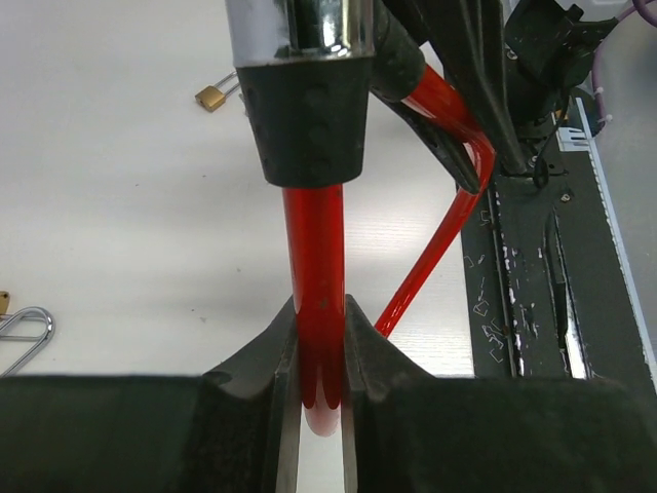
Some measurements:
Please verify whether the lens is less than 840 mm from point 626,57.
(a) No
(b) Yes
b
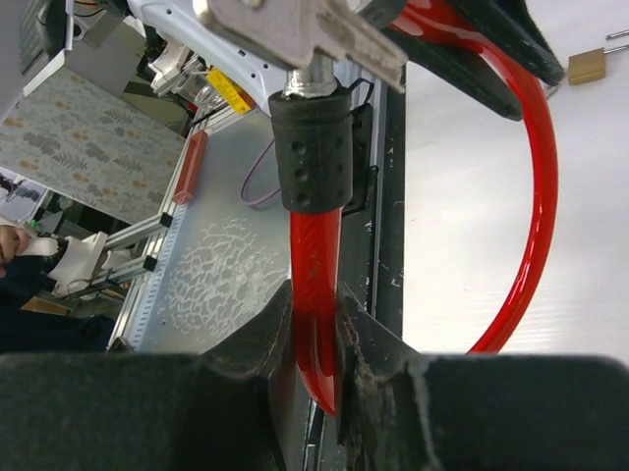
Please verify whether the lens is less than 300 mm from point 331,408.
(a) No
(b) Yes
b
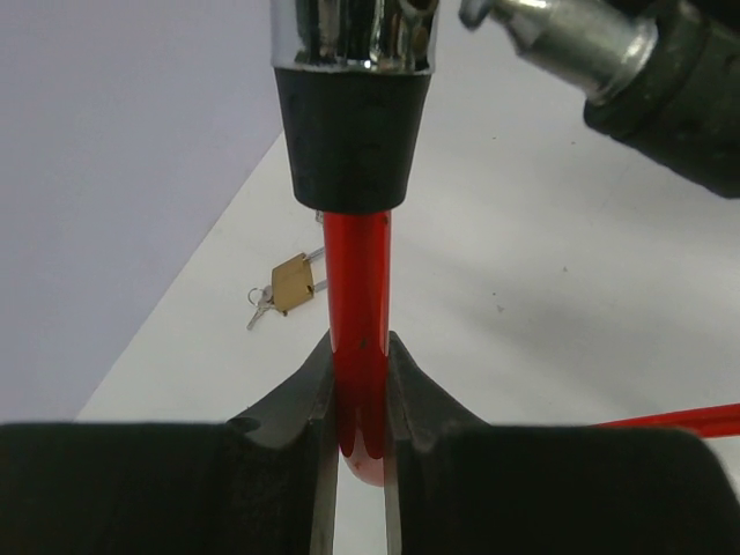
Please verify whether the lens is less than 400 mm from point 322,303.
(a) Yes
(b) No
b
